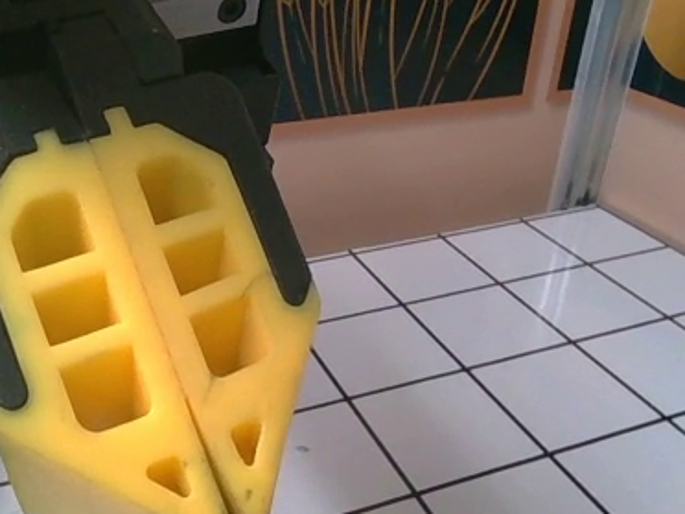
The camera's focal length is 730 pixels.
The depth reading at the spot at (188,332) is 0.102 metres.
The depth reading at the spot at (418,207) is 0.832 metres.
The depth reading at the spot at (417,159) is 0.809 metres.
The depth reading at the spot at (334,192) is 0.777 metres.
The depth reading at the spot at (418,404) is 0.528 metres.
